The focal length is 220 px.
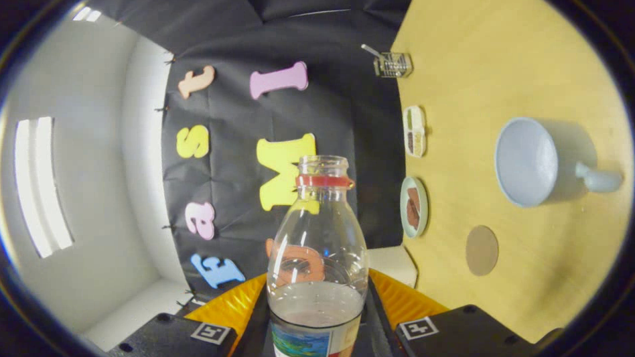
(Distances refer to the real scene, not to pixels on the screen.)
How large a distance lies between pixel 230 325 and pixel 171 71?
1574 mm

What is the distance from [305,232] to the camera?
0.339 feet

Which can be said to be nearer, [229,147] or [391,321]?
[391,321]

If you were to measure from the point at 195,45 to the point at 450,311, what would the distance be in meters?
1.500

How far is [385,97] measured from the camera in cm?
79.4

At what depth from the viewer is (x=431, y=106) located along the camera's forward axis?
47.1 centimetres

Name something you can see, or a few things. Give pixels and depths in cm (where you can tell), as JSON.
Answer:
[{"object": "round brown coaster", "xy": [481, 250], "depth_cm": 24.9}, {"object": "clear glass container", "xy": [392, 63]}, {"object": "round dish", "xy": [415, 206], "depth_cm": 56.4}, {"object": "small white divided dish", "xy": [415, 130], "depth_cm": 57.7}, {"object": "wooden table", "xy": [482, 35]}, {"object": "pale blue cup", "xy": [526, 163]}]

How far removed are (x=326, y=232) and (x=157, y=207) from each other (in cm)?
151.5

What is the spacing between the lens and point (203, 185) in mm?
1027

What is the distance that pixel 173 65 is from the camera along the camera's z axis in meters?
1.006

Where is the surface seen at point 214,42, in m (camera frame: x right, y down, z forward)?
(-0.574, -0.892, 0.909)

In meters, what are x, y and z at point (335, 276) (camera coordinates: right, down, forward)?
(0.009, 0.055, 0.096)

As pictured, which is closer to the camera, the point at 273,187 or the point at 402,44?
the point at 402,44

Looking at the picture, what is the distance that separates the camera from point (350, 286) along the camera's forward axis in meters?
0.097

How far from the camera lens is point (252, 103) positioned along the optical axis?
92.7 centimetres

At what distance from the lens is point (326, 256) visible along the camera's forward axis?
3.88 inches

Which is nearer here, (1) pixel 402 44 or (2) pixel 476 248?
(2) pixel 476 248

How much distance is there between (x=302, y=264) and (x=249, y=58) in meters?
1.135
